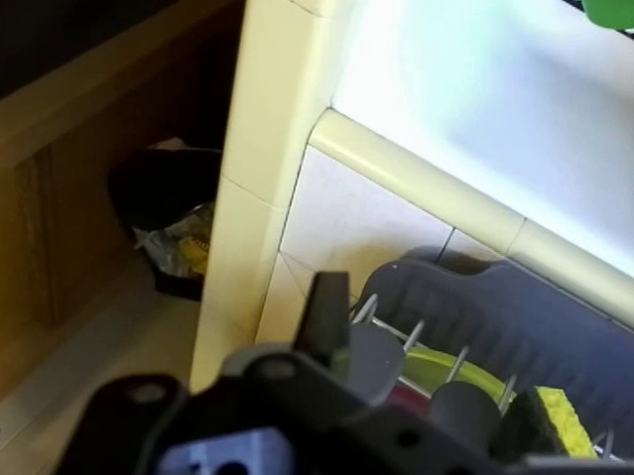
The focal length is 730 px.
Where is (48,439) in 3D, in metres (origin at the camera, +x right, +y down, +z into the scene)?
(-0.527, 0.402, 1.532)

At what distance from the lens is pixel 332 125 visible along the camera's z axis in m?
0.46

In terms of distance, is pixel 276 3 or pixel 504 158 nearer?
pixel 276 3

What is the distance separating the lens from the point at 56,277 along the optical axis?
4.661ft

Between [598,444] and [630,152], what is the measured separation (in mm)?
188

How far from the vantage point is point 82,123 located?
1.19 metres

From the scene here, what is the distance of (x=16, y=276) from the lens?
1302mm

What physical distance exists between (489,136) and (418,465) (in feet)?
1.29

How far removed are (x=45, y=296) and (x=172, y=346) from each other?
341mm

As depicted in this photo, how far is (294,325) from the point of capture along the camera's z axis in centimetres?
59.7

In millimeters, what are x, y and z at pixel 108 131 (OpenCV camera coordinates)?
(-342, -177, 1261)

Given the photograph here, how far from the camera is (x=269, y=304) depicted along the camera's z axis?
0.59 m

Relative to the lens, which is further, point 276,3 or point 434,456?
point 276,3

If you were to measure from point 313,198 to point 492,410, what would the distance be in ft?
0.63

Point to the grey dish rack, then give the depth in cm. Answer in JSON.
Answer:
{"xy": [609, 360], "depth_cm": 41.6}

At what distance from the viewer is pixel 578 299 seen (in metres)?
0.43

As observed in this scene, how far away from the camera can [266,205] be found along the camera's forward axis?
0.51m
